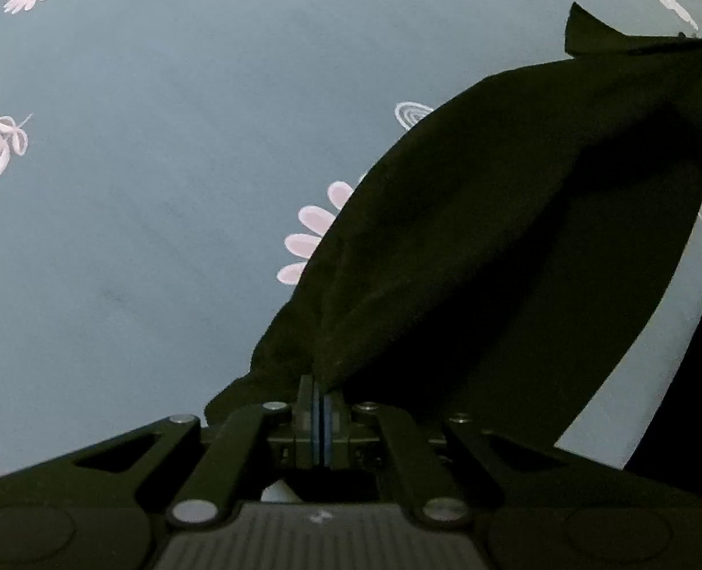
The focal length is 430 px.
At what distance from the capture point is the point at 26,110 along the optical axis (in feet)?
1.05

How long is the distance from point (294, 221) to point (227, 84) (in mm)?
149

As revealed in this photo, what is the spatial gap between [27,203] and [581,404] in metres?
0.50

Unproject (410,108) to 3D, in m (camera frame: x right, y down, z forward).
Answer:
(0.054, -0.155, 0.354)

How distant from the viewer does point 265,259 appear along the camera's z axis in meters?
0.31

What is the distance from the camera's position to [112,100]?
329mm

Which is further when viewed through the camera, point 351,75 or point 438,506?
point 351,75

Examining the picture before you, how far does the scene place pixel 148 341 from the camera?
0.939ft

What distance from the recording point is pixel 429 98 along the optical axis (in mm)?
358

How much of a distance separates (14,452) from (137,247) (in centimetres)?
20.5

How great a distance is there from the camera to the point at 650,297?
32.4 centimetres

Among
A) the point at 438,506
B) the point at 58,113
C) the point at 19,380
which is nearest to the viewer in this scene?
the point at 438,506

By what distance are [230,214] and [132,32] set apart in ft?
0.84

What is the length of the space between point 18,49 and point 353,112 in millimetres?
420

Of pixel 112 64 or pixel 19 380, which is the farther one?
pixel 112 64

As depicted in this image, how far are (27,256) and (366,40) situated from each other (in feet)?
1.21

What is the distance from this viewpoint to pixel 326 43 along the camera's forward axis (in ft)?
1.20

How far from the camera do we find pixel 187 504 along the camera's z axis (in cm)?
6.2

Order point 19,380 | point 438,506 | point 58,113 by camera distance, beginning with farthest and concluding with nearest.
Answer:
point 58,113, point 19,380, point 438,506

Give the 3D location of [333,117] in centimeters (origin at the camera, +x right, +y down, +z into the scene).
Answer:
(-1.3, -14.1, 34.4)

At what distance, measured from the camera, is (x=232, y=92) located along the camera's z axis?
13.43 inches

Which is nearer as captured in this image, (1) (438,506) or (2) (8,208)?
(1) (438,506)

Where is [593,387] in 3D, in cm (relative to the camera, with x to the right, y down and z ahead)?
(19.7, 8.1, 30.0)
